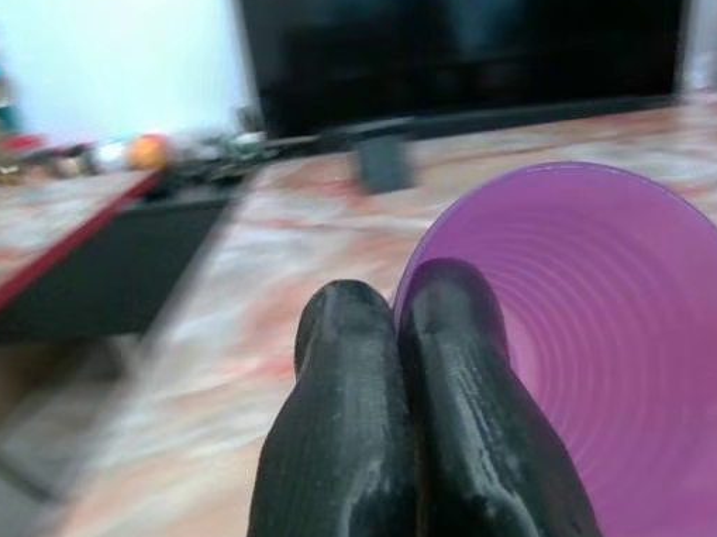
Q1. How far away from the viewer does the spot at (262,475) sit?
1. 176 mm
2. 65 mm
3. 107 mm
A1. 2

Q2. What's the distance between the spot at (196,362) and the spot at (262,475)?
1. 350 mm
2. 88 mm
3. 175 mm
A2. 1

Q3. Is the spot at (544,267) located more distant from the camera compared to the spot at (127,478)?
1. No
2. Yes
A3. 1

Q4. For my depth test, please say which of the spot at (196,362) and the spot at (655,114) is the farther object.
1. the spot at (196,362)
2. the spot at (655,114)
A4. 2

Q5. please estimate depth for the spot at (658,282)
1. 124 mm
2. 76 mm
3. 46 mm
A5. 1

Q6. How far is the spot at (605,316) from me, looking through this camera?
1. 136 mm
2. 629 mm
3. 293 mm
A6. 1

